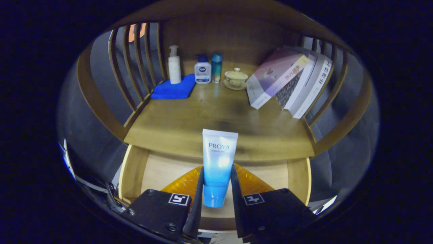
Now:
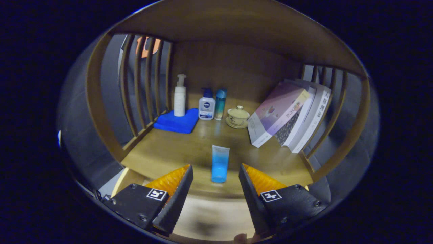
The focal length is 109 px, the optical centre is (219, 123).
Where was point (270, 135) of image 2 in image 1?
[269, 96]
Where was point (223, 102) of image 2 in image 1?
[219, 65]
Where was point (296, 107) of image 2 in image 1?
[295, 70]
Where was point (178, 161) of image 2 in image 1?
[178, 128]
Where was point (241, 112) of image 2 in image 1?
[238, 74]
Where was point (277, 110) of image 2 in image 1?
[276, 72]
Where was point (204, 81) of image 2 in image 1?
[197, 47]
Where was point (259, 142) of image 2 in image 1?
[258, 103]
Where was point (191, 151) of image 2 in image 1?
[189, 115]
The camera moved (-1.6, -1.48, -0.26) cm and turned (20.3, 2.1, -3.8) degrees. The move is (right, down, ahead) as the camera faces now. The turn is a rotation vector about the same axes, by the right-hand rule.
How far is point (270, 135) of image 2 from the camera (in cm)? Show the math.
Same point in image 1: (269, 96)
Lens distortion: too large to triangulate
Depth by eye ≈ 28.1 cm
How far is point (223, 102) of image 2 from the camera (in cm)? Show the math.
Same point in image 1: (219, 65)
Lens distortion: too large to triangulate
Depth by eye ≈ 39.7 cm
